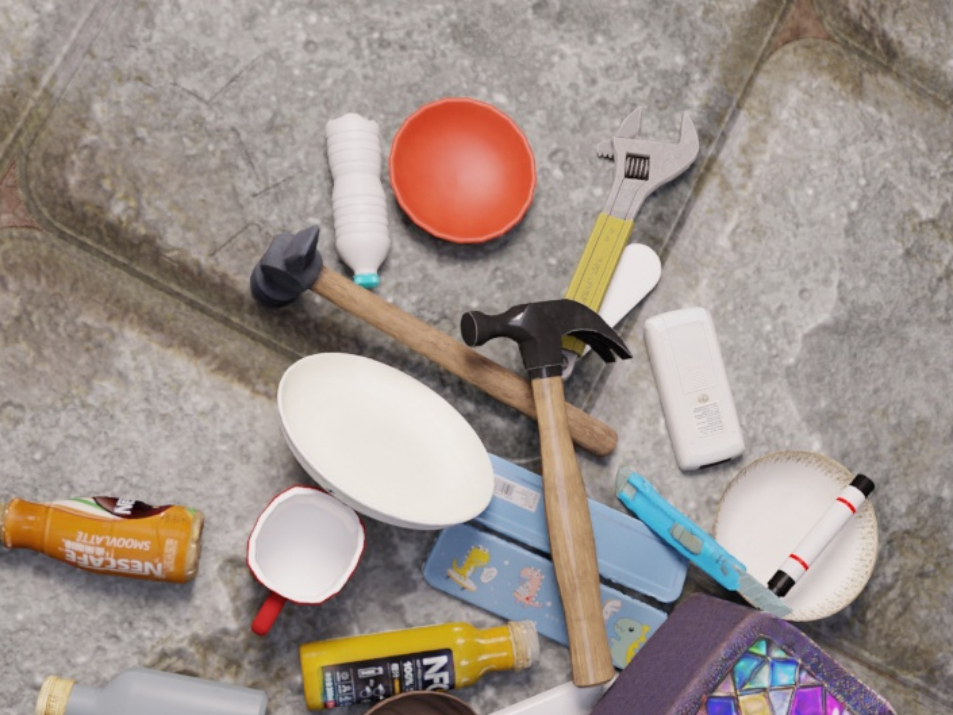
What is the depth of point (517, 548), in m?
1.005
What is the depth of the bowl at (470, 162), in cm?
103.1
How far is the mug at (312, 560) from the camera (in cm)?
94.7
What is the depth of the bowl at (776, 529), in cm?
105.7
